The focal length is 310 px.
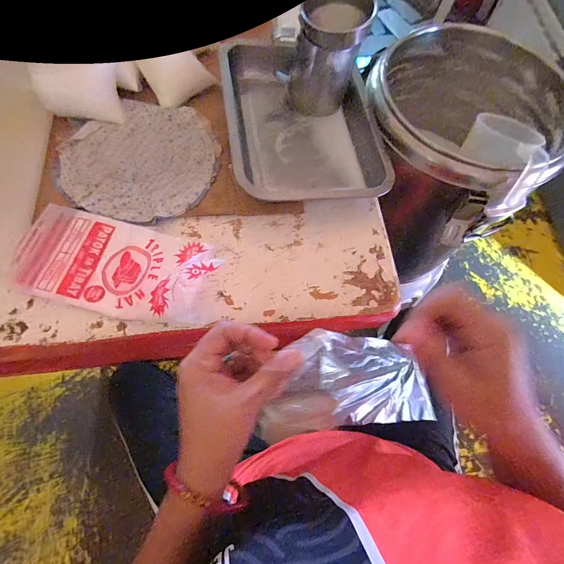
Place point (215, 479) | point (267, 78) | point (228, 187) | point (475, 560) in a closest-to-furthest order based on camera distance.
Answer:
point (475, 560) → point (215, 479) → point (228, 187) → point (267, 78)

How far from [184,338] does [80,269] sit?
12.9 centimetres

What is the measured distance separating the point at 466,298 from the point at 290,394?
0.153 m

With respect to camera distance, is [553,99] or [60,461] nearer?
[553,99]

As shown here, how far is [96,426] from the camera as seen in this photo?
38.39 inches

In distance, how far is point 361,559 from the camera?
0.629ft

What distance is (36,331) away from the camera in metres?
0.305

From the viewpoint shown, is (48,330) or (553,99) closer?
(48,330)

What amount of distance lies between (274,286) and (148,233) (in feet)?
0.501

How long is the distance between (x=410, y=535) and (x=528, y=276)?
1.368 meters

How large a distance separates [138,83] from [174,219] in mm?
202

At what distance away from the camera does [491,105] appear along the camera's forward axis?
1.694ft

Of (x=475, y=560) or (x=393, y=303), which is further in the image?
(x=393, y=303)

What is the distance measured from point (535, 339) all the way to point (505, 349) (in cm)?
119.8

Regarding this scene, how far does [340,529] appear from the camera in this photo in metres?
0.212

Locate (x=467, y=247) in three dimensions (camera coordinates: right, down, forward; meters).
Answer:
(0.740, -0.137, 1.238)

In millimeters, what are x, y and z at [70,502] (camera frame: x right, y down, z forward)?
(-607, 635, 892)

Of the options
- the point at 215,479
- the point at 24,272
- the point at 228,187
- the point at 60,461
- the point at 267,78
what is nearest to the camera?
the point at 215,479

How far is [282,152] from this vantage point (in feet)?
1.314

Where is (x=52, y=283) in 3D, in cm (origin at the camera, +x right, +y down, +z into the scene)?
(-22.8, 0.1, 30.7)

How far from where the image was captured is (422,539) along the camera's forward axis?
196 millimetres

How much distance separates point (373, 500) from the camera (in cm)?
23.5

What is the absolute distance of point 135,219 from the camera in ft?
1.147
